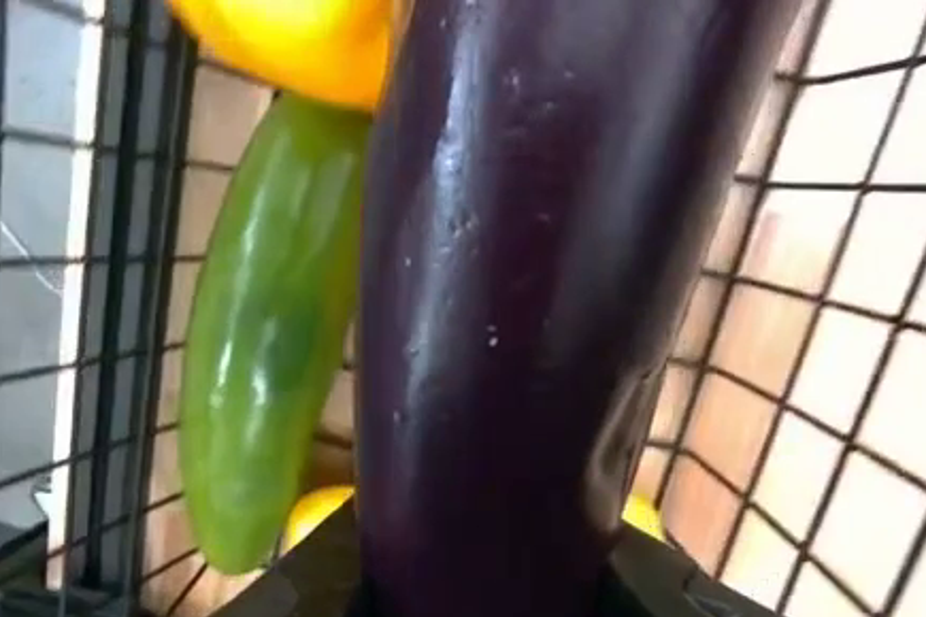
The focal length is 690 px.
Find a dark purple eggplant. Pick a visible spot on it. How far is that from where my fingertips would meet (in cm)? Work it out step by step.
Where the fingertips would meet: at (464, 509), depth: about 11.0 cm
Dark purple eggplant: at (567, 113), depth: about 5.7 cm
Forward = object depth - fingertip depth = 5.7 - 11.0 = -5.3 cm
Right of the fingertips: about 0.4 cm
Down from the fingertips: about -4.2 cm
Total distance = sqrt(forward^2 + right^2 + down^2) = sqrt((-5.3)^2 + 0.4^2 + (-4.2)^2) = 6.8 cm
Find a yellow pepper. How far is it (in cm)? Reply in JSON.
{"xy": [305, 43], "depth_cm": 13.8}
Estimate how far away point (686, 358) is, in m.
0.217
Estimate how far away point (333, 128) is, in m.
0.189
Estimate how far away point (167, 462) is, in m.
0.259
